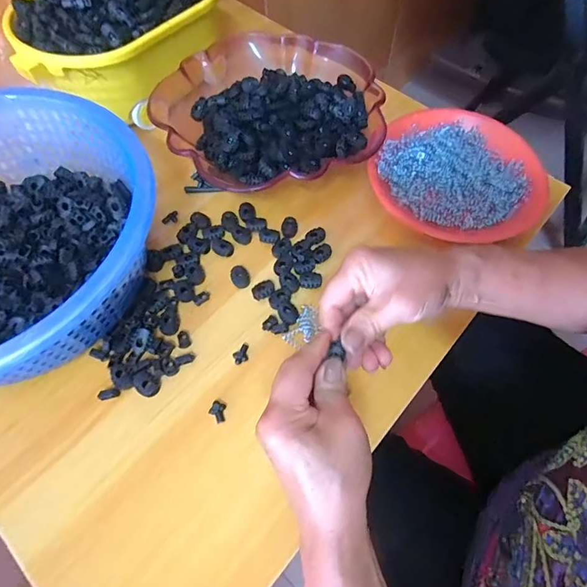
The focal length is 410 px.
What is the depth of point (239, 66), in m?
0.456
